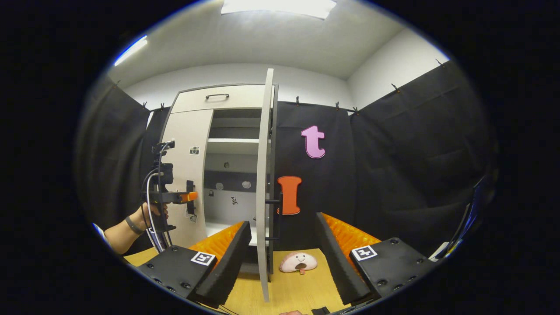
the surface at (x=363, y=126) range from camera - 40.1 inches.
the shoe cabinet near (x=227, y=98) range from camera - 22.1 inches.
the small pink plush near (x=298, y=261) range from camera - 22.8 inches.
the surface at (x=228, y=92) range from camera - 22.4 inches.
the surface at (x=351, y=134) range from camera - 43.0 inches.
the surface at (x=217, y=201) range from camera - 29.7 inches.
